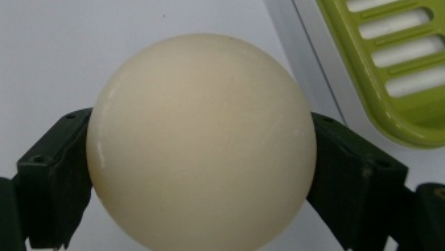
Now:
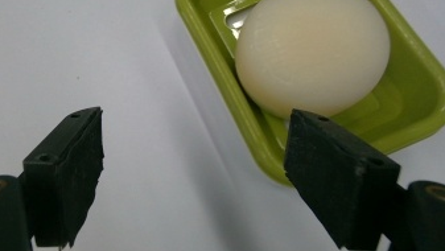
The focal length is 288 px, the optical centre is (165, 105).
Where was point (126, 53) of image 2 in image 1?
out of view
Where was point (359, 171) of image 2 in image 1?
on the gripper
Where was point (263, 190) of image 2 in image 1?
hidden
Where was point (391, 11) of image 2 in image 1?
out of view
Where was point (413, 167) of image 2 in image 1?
out of view
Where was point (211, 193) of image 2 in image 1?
hidden
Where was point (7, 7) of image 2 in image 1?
out of view
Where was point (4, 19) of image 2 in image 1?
out of view
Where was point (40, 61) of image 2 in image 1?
out of view
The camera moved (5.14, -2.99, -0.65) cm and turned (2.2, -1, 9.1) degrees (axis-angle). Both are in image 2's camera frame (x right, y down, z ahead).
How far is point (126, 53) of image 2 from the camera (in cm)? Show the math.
In image 1: out of view, so can't triangulate
Depth by eye ≈ 18.8 cm
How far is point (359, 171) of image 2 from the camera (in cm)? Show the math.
In image 1: it moves with the camera, so can't triangulate
Depth by eye ≈ 6.4 cm
